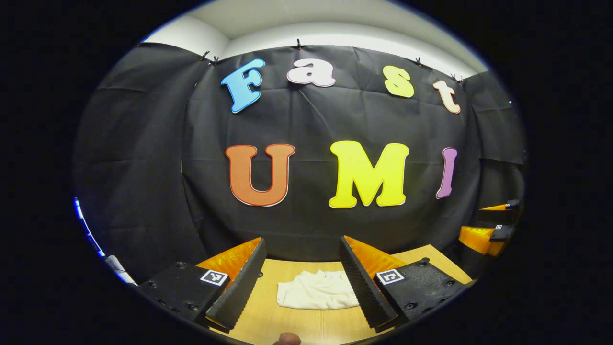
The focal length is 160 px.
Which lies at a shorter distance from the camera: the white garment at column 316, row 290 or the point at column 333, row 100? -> The white garment at column 316, row 290
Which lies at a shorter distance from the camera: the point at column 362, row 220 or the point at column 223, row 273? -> The point at column 223, row 273
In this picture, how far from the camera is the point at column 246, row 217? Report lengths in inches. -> 21.3 inches
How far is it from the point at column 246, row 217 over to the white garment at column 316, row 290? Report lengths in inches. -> 15.3 inches
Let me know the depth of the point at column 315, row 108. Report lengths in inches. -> 19.3 inches
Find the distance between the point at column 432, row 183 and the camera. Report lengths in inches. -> 19.0 inches
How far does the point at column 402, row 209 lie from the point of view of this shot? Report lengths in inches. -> 20.1 inches
